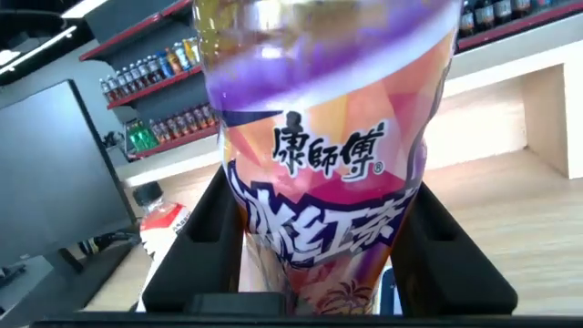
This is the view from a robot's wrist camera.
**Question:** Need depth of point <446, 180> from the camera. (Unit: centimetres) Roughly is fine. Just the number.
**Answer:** 51

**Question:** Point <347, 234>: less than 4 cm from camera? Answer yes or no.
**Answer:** No.

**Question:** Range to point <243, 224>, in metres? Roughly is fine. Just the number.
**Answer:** 0.09

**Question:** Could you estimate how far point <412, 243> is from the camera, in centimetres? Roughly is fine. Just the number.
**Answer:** 9

